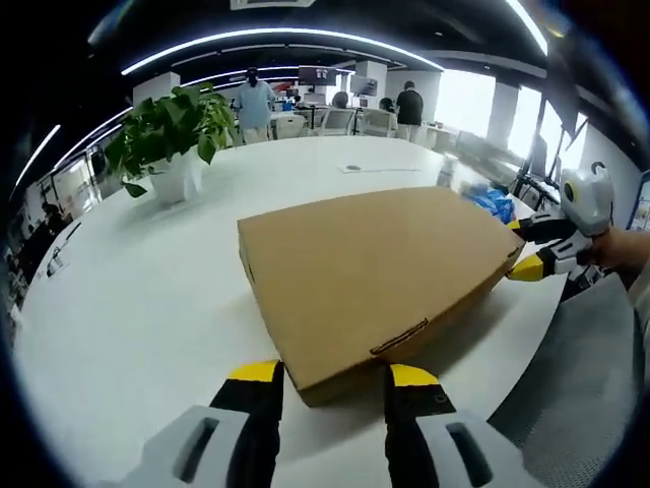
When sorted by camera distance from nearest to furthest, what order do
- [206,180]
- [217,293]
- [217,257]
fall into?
[217,293] < [217,257] < [206,180]

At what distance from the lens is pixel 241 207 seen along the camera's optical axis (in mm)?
382

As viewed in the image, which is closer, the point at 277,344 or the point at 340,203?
the point at 277,344

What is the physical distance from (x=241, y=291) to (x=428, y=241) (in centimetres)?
20.7

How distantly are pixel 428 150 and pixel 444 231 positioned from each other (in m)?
1.063

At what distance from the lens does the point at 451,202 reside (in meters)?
0.227

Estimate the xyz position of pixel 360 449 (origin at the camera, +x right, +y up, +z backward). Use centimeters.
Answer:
(2.0, -14.6, -12.3)

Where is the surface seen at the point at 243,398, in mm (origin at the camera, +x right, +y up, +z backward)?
(-37, -53, -69)

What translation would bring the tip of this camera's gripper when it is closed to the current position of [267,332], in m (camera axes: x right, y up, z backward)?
(-0.065, -0.017, -0.075)

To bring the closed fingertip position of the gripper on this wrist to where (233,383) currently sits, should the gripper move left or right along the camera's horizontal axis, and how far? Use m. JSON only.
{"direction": "left", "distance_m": 0.044}

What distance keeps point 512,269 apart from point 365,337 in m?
0.210

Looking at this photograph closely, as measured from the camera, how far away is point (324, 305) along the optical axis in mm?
115

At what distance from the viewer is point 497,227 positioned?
20.1cm

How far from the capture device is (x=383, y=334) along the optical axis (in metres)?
0.103

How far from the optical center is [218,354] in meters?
0.176

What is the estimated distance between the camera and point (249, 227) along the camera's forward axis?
0.548ft

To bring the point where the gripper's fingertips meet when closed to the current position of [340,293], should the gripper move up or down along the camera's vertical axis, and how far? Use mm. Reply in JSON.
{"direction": "up", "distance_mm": 35}

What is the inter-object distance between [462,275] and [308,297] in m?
0.111

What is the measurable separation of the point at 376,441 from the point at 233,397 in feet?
0.429

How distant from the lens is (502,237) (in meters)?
0.185

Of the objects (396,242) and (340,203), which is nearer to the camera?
(396,242)

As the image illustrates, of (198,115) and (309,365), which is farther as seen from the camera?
(198,115)

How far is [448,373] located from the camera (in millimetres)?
171

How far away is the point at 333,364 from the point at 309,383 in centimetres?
1.5

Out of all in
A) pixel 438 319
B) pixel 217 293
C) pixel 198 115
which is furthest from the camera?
pixel 198 115

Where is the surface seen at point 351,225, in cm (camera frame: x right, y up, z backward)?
(1.3, 3.3, -17.1)

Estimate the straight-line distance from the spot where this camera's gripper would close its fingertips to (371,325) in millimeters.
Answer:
34
